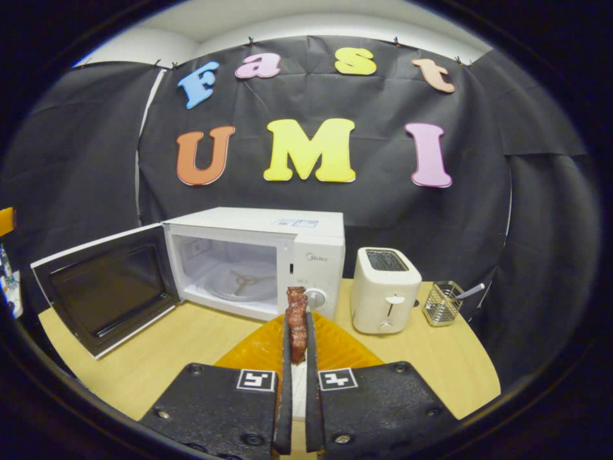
Is point (177,324) or is point (260,124) the farther one from the camera?
A. point (177,324) B. point (260,124)
-> B
Estimate how far from the lens point (267,275) is.
A. 30.5 cm B. 21.6 cm C. 42.9 cm D. 60.4 cm
-> D
How much distance lies between point (260,124) and point (428,216), point to point?
A. 18.2 cm B. 38.1 cm C. 167.5 cm D. 79.9 cm
-> D
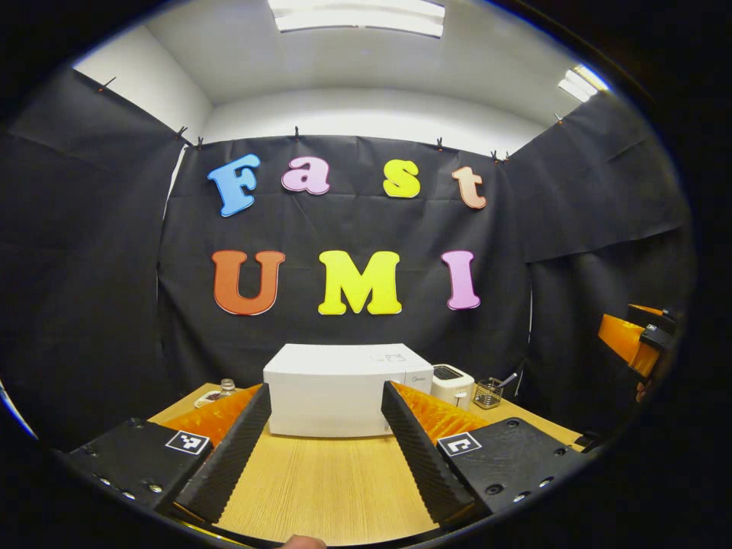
Estimate how far from the lens point (160,213) is.
A. 150.8 cm B. 74.9 cm
-> B
How much distance lies between point (315,105) and point (514,184), point to point?
A. 140.3 cm B. 64.3 cm C. 13.5 cm D. 29.5 cm
-> A
